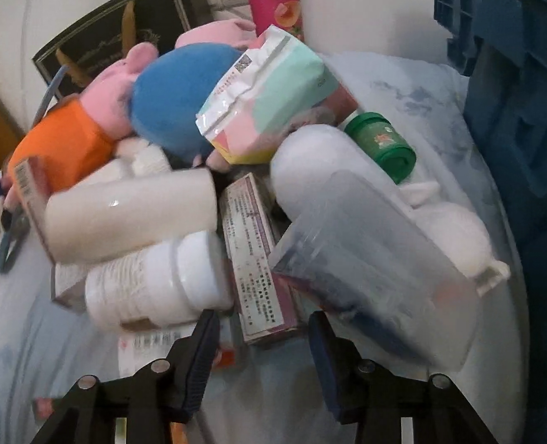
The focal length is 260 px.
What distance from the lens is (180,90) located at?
0.467 ft

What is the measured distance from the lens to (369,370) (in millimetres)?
67

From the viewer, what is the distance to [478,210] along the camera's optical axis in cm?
14.8

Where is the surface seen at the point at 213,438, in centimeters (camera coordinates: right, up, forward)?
(-3.0, -11.1, 9.6)

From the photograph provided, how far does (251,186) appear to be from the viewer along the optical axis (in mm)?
152

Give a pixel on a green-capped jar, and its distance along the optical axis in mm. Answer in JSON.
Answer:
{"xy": [382, 146], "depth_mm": 143}

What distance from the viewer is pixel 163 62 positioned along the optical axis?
0.145 meters

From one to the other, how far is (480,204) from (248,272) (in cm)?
17.8

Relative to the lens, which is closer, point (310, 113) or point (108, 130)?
point (310, 113)

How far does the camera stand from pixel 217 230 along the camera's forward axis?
0.146 m

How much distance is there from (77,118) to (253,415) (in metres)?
0.255

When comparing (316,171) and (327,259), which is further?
(316,171)

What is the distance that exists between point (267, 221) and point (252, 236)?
0.038 ft

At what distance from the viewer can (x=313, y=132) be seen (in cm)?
11.6

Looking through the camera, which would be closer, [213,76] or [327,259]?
[327,259]

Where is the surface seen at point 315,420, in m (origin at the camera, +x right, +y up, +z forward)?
(0.022, -0.096, 0.097)

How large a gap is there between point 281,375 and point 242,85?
0.469 feet

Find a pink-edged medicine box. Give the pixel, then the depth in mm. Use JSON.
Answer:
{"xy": [255, 257], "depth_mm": 130}

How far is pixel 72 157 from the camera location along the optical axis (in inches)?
6.42

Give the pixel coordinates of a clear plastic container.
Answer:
(374, 265)
